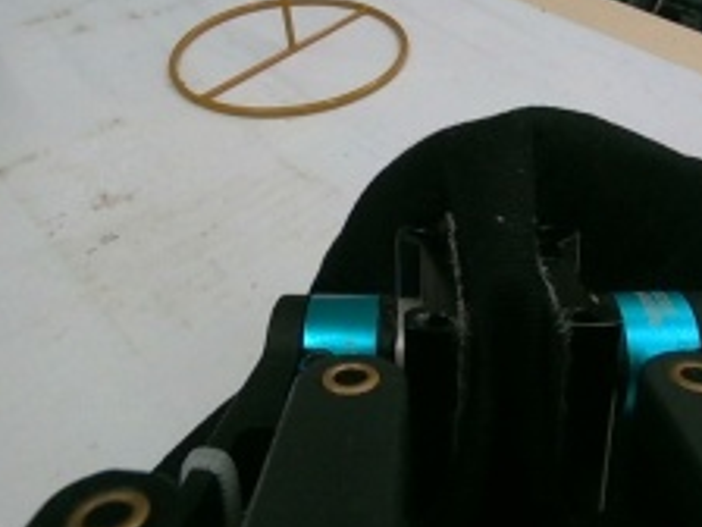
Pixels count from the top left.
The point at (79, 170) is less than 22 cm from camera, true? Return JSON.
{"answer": false}
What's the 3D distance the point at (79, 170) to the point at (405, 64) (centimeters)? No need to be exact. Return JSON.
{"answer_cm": 21}
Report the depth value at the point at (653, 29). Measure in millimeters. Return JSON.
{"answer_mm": 447}
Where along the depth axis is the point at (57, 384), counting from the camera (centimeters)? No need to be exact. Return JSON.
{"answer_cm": 28}
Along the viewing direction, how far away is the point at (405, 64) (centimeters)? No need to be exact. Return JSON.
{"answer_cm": 44}
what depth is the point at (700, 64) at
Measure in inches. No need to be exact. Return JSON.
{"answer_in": 16}
